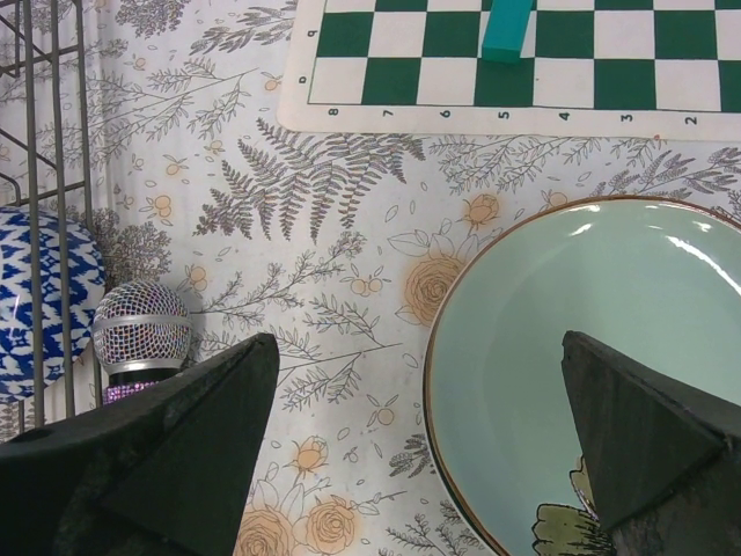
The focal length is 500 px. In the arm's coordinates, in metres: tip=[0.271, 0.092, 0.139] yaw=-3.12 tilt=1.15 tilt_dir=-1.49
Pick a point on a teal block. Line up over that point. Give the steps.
Teal block: at (513, 23)
Going straight down, the gripper lands at: (451, 378)
Error right in the image: about 0.044 m
Error up in the image: about 0.223 m
Image right, in the arm's axes = (cos(yaw), sin(yaw)) = (cos(-3.12), sin(-3.12)) = (-1.000, -0.022)
Image up, in the arm's axes = (-sin(yaw), cos(yaw)) = (0.022, -1.000)
Move = error right * image right + error up * image up = 0.044 * (-1.000, -0.022) + 0.223 * (0.022, -1.000) = (-0.039, -0.224) m
Goal = tip + move = (0.271, 0.092) + (-0.039, -0.224) = (0.232, -0.132) m
Distance to move = sqrt((-0.039)^2 + (-0.224)^2) = 0.227 m
Lined up before the move (within 0.02 m)? 0.227 >= 0.02, so no
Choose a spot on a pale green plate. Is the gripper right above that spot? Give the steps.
Pale green plate: at (636, 271)
Going straight down, the gripper lands at: (451, 378)
Error right in the image: about 0.102 m
Error up in the image: about 0.059 m
Image right, in the arm's axes = (cos(yaw), sin(yaw)) = (cos(-3.12), sin(-3.12)) = (-1.000, -0.022)
Image up, in the arm's axes = (-sin(yaw), cos(yaw)) = (0.022, -1.000)
Move = error right * image right + error up * image up = 0.102 * (-1.000, -0.022) + 0.059 * (0.022, -1.000) = (-0.101, -0.061) m
Goal = tip + move = (0.271, 0.092) + (-0.101, -0.061) = (0.170, 0.031) m
Distance to move = sqrt((-0.101)^2 + (-0.061)^2) = 0.118 m
Lined up (within 0.02 m)? 0.118 >= 0.02, so no
